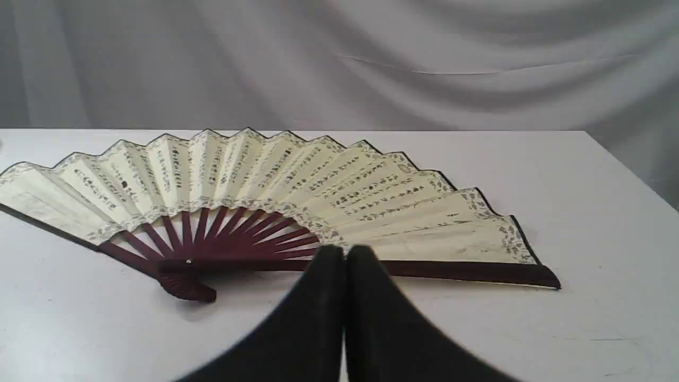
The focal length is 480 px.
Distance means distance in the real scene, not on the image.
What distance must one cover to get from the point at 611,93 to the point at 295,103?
949 mm

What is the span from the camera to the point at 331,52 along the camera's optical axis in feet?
4.590

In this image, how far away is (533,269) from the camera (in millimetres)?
428

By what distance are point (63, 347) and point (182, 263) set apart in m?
0.099

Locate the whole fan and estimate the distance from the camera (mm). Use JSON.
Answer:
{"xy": [266, 186], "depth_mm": 546}

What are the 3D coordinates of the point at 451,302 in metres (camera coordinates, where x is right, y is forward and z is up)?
(0.089, 0.397, -0.114)

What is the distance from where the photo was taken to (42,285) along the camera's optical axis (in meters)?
0.410

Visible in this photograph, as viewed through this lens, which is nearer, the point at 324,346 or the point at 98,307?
the point at 324,346

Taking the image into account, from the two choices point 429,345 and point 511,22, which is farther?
point 511,22

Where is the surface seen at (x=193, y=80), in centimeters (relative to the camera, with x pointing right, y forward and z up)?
(-44.5, 143.1, 24.8)

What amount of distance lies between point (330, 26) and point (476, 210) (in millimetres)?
976

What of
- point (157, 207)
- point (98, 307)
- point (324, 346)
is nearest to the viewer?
point (324, 346)

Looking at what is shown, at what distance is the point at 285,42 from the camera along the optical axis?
1.384 metres

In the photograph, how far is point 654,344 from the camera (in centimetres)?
36.1

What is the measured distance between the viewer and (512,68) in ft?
4.664

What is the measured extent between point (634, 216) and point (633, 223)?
0.044 ft

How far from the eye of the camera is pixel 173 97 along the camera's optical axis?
1.452 meters

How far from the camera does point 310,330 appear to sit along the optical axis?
0.075 metres
